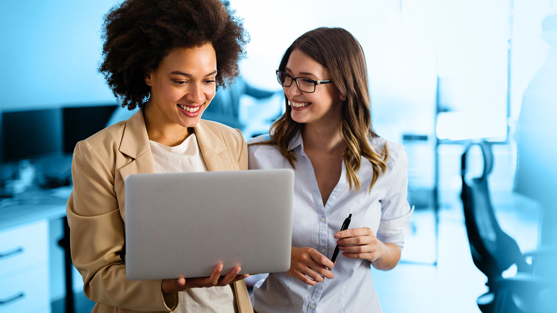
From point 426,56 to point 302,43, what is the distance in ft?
6.54

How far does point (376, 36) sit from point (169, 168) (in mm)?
2498

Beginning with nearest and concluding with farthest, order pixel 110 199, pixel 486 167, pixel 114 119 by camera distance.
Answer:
pixel 110 199 → pixel 486 167 → pixel 114 119

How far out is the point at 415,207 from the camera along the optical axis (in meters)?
3.39

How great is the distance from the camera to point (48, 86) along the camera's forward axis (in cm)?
329

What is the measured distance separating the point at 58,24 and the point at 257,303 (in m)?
2.94

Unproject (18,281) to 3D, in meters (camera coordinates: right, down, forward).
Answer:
(-1.66, 0.80, 2.64)

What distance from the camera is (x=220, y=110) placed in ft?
13.1

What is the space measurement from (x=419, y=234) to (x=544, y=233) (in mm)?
874

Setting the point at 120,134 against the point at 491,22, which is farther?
the point at 491,22

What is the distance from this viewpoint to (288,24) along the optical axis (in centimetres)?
363

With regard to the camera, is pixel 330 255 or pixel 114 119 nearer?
pixel 330 255

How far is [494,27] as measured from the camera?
2980 mm

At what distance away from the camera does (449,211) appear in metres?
3.29

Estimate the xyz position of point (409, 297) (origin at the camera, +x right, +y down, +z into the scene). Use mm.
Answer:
(1067, 1145, 3359)

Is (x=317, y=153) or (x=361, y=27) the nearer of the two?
(x=317, y=153)

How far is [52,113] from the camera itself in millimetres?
3256

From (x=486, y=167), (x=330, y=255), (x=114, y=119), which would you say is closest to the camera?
(x=330, y=255)

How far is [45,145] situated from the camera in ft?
10.6

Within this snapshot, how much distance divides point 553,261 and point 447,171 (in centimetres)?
92

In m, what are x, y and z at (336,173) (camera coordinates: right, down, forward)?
(0.22, 0.07, 1.59)

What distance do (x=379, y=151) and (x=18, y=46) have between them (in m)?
2.88

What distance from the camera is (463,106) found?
314 cm
